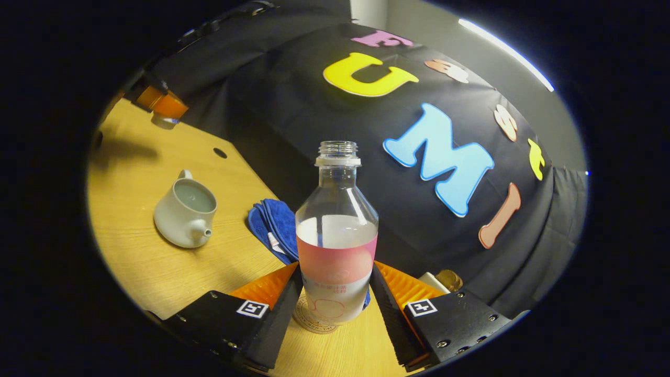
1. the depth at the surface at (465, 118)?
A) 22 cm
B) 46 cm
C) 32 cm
B
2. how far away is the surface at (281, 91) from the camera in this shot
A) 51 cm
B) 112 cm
A
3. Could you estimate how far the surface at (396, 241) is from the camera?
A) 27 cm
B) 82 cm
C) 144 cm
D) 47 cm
D
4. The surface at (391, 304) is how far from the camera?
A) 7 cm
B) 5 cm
A
